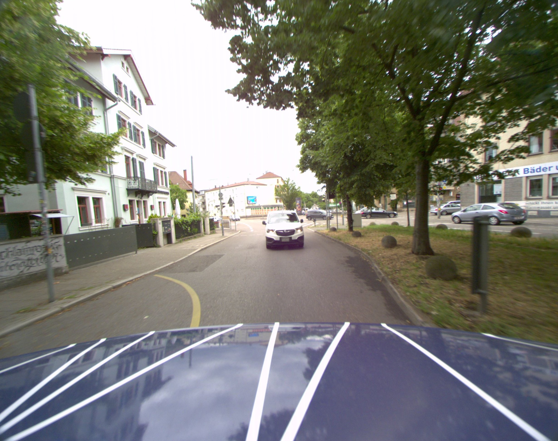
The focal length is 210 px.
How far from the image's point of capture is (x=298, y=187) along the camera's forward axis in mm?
58763

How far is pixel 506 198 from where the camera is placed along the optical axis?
57.4 ft

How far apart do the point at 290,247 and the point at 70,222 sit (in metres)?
12.0

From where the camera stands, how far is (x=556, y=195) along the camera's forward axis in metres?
14.9

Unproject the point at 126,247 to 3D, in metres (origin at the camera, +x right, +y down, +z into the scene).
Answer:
(-6.66, 1.17, 9.07)

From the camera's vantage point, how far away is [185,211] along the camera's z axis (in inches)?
2230

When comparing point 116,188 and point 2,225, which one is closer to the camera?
point 2,225

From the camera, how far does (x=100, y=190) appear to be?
13.6 metres

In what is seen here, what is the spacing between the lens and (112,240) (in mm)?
8384

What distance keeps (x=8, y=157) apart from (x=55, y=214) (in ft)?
21.9

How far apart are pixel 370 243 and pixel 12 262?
11.2 metres

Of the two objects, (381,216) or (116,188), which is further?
(381,216)

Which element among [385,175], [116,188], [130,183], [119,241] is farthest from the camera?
[130,183]

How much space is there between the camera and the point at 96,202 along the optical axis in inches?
538

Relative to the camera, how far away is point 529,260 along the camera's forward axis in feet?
15.5

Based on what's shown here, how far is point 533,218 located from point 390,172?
13.0 m

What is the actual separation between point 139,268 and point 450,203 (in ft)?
120

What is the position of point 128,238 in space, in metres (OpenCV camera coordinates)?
(-6.70, 0.78, 9.23)

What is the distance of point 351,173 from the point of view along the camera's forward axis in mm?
10556

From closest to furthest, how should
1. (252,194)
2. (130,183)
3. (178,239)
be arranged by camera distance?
(178,239) < (130,183) < (252,194)

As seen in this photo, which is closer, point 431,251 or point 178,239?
point 431,251

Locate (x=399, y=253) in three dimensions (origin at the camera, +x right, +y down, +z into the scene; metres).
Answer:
(3.87, 1.05, 6.70)

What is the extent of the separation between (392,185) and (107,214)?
17.7m
